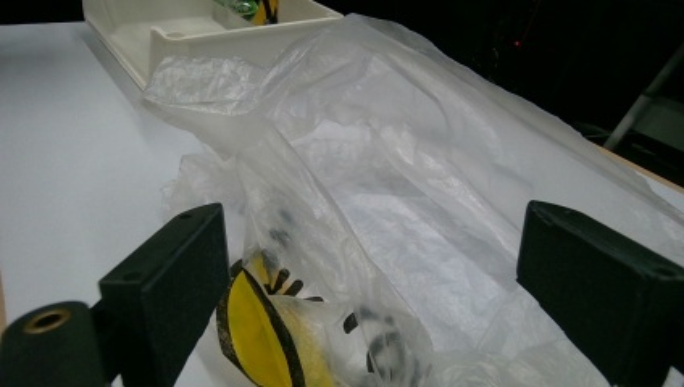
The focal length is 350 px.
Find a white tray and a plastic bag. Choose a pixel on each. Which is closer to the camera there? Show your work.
White tray: at (220, 34), depth ≈ 30.7 cm
Plastic bag: at (387, 158), depth ≈ 27.1 cm
Comparison: 27.1 < 30.7
Closer to the camera: plastic bag
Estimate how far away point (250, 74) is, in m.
0.226
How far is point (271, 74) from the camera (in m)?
0.218
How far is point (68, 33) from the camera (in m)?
0.456
